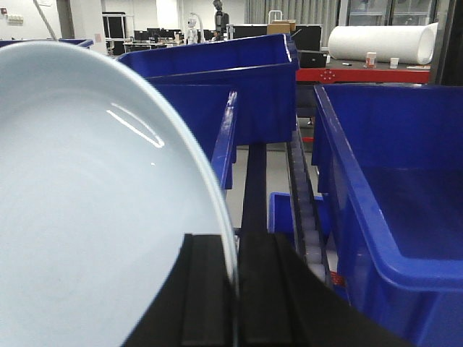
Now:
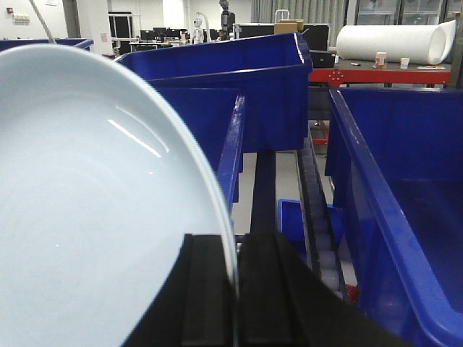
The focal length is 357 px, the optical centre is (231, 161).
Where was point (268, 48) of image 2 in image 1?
[260, 48]
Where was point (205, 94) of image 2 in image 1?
[200, 90]
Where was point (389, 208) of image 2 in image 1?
[358, 183]
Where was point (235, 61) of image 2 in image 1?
[228, 60]
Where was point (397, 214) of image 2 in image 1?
[365, 187]
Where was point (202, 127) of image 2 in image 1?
[198, 121]
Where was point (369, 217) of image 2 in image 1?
[345, 195]
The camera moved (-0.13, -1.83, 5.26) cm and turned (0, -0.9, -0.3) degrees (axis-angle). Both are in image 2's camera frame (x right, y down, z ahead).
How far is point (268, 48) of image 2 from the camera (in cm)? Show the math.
Same point in image 1: (260, 48)
Lens distortion: small
With the camera's turn undone = (260, 48) rotated by (0, 0.9, 0.3) degrees = (266, 48)
Parallax in x = 266 - 268 = -2 px, too small to triangulate
Depth ≈ 93.9 cm
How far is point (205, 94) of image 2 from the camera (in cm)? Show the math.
Same point in image 1: (200, 90)
Lens distortion: small
With the camera's turn undone = (200, 90) rotated by (0, 0.9, 0.3) degrees = (206, 90)
Parallax in y = 90 - 94 = -4 px, too small to triangulate
Depth ≈ 64.6 cm
